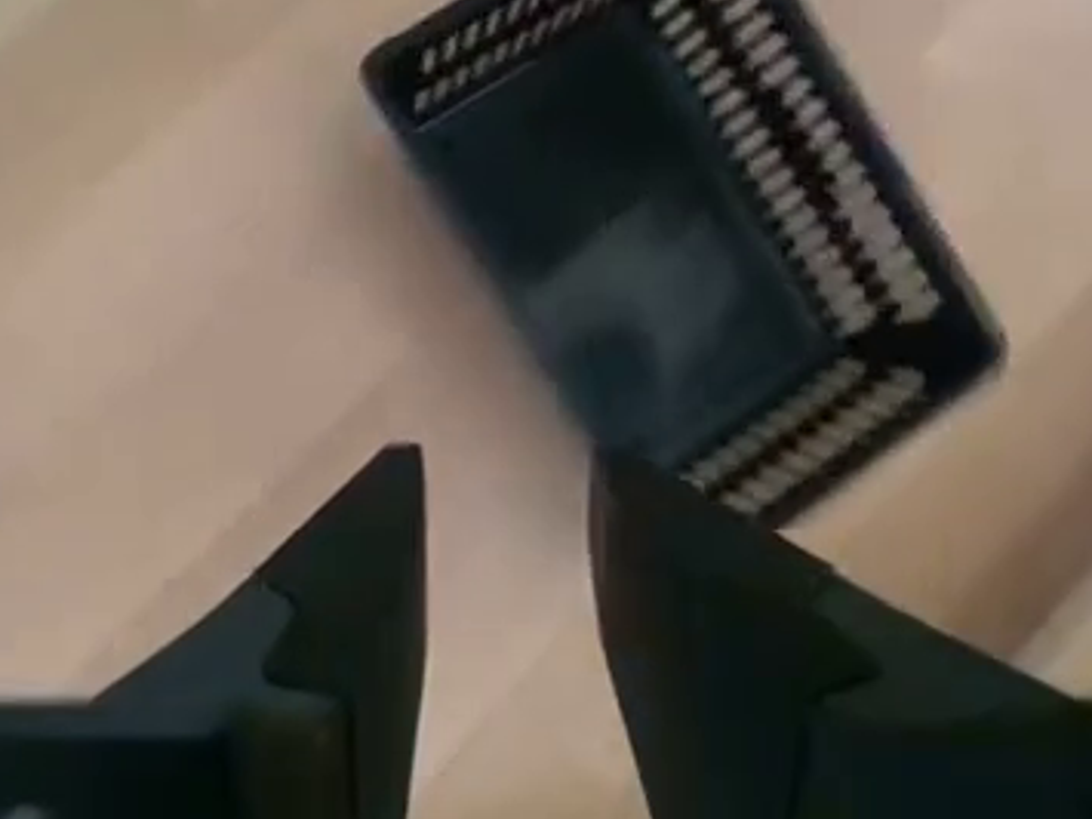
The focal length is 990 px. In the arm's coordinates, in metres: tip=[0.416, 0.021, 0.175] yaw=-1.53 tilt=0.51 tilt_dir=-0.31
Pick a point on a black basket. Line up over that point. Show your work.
Black basket: at (672, 254)
Where the gripper would land: (318, 481)
Error right in the image ≈ 0.110 m
Error up in the image ≈ 0.071 m
Image right, in the arm's axes = (cos(yaw), sin(yaw)) = (cos(-1.53), sin(-1.53)) = (0.041, -0.999)
Image up, in the arm's axes = (-sin(yaw), cos(yaw)) = (0.999, 0.041)
Move = error right · image right + error up · image up = 0.110 · (0.041, -0.999) + 0.071 · (0.999, 0.041) = (0.075, -0.107) m
New position = tip + move = (0.416, 0.021) + (0.075, -0.107) = (0.491, -0.086) m
Distance to move = √(0.075² + (-0.107)²) = 0.131 m
Lined up before the move (within 0.02 m)? 0.131 ≥ 0.02, so no
